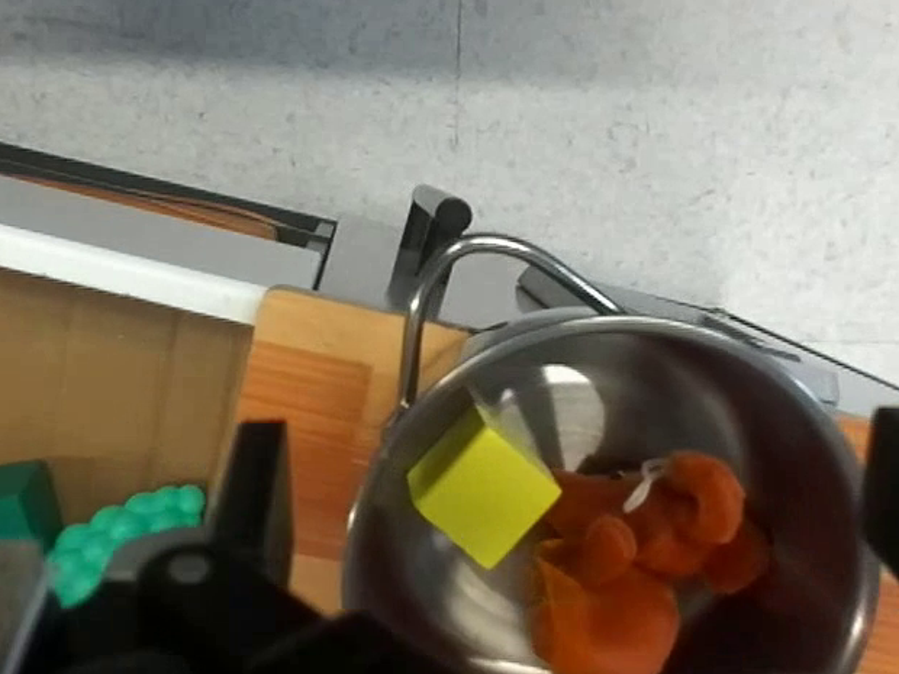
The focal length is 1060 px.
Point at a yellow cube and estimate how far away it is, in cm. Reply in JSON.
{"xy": [483, 490], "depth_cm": 29.5}
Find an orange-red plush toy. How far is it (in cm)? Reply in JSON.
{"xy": [670, 522], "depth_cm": 29.0}
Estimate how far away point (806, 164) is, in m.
0.890
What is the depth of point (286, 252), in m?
0.431
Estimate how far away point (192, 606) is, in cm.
11.3
